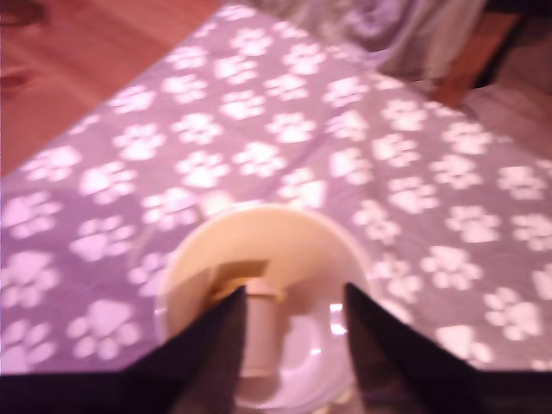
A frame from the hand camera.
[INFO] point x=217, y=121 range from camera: 0.299 m
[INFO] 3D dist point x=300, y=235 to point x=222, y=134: 0.145 m
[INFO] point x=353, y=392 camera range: 0.196 m
